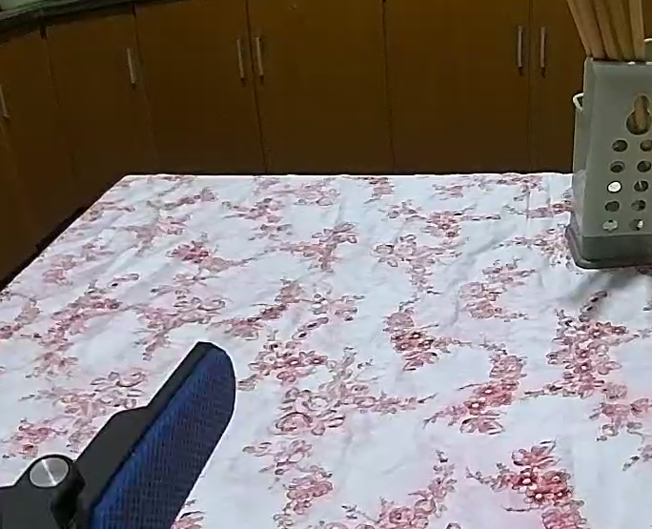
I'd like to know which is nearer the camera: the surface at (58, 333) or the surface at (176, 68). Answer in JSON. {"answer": "surface at (58, 333)"}
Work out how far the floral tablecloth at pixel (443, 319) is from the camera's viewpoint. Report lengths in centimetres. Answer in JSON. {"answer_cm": 34.8}
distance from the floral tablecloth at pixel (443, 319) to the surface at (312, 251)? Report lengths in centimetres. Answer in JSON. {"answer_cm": 12.5}
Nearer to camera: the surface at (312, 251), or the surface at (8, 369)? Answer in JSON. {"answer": "surface at (8, 369)"}
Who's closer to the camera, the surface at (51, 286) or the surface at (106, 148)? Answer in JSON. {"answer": "surface at (51, 286)"}
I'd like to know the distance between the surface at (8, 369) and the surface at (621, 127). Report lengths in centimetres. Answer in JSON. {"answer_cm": 41.8}
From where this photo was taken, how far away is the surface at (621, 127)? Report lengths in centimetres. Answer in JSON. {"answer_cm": 31.1}
